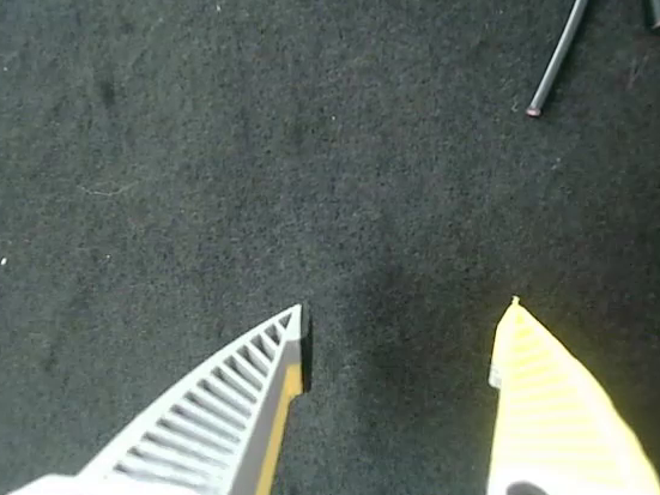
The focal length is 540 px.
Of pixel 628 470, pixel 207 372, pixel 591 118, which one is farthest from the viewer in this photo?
pixel 591 118

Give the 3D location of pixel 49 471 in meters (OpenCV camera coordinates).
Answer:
(-0.082, 0.066, 0.162)

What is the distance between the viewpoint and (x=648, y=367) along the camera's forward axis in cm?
11.9

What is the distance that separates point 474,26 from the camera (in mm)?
134

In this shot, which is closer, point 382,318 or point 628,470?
point 628,470

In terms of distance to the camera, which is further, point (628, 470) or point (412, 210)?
point (412, 210)

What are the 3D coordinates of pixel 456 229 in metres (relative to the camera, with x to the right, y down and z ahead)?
(0.031, -0.004, 0.132)

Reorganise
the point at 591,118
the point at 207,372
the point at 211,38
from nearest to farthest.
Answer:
the point at 207,372 < the point at 591,118 < the point at 211,38

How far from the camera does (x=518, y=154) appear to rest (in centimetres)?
12.9

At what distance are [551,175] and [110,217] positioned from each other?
122 millimetres

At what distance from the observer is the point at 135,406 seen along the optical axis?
0.510ft

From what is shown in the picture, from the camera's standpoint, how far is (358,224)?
0.14m

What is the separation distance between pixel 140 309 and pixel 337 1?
101 millimetres

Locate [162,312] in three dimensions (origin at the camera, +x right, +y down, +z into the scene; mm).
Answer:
(-47, 18, 154)

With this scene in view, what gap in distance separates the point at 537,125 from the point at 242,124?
77 mm

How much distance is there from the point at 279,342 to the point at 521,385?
0.05 m

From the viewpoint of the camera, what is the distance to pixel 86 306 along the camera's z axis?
16.2 cm

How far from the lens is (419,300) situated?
134 millimetres

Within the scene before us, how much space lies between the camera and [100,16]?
0.549 feet

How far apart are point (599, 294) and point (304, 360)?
6.7 centimetres

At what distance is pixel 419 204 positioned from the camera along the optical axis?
135 mm

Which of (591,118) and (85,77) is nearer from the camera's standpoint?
(591,118)

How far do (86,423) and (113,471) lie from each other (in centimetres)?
8.9
